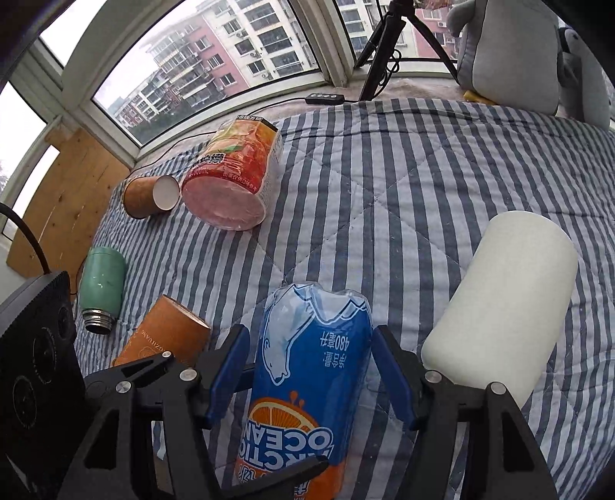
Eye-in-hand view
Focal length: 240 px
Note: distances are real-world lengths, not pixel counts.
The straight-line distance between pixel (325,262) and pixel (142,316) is 248 mm.
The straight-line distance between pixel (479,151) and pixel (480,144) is 14 mm.
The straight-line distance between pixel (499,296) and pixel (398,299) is 76 mm.
